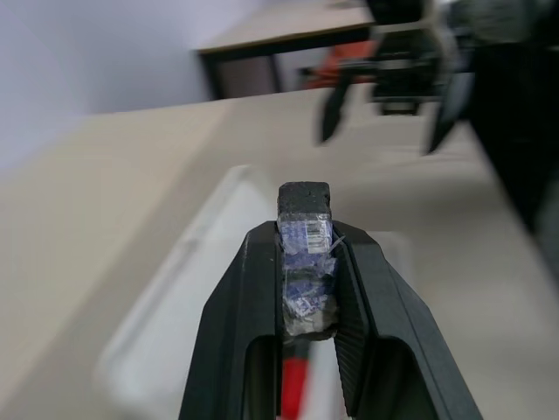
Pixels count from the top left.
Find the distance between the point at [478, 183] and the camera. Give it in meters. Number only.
0.355
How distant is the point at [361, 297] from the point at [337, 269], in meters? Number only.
0.014
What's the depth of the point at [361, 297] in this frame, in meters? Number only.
0.066
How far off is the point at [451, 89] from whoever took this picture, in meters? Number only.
0.228
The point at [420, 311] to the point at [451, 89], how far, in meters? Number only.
0.212
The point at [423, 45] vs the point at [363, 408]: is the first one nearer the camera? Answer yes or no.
no
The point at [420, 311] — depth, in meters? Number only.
0.064
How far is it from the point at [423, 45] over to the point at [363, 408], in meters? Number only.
0.248
